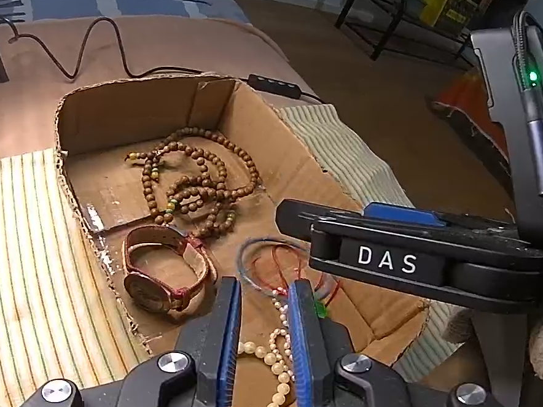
The striped cloth near <3, 282> — depth? (Unit: millimeters)
194mm

Is it the watch near <153, 295> or the cardboard box near <109, 121> that's farther from the camera?
The cardboard box

The watch near <153, 295> width? (Unit: millimeters)
56mm

